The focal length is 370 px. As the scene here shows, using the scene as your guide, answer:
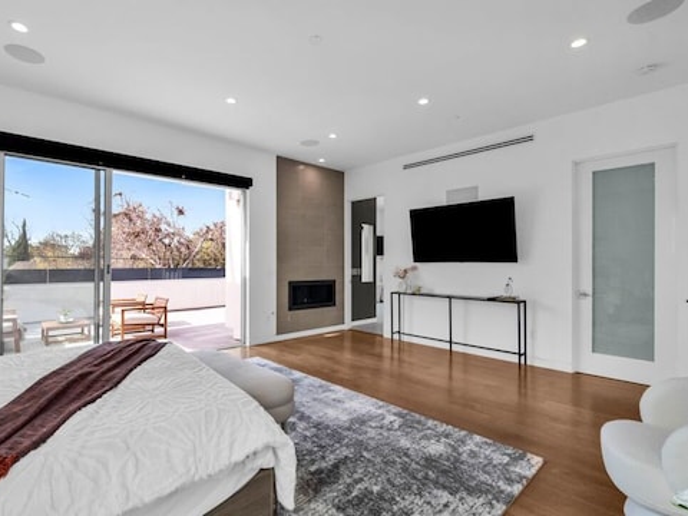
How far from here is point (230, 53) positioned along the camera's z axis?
9.46ft

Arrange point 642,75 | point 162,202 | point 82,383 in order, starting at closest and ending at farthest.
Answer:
point 82,383 → point 642,75 → point 162,202

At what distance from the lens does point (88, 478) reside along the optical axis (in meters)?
1.09

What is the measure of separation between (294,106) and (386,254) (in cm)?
298

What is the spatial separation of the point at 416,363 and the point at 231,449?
352cm

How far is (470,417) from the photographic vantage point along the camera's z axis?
10.0ft

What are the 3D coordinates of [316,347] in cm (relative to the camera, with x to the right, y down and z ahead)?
(-43, 129, 534)

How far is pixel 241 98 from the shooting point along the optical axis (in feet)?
12.1

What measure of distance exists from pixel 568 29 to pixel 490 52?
0.50 metres

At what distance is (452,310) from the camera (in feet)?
17.7

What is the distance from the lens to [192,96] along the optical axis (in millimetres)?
3616

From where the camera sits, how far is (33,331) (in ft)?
11.6

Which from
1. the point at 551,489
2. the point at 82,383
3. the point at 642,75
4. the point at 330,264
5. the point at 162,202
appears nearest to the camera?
the point at 82,383

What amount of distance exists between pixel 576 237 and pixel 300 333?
3975 millimetres

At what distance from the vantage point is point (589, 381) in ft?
13.5

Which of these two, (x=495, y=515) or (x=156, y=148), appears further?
(x=156, y=148)

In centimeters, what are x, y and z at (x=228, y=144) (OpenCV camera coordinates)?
(-165, -161, 509)

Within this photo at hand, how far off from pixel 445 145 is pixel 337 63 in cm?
276

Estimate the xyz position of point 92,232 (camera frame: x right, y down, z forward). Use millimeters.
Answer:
(-2814, -280, 3874)

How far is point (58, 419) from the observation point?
4.41ft

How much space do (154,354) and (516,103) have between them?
13.7ft

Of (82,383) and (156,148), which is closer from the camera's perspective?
(82,383)

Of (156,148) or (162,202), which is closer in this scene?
(156,148)
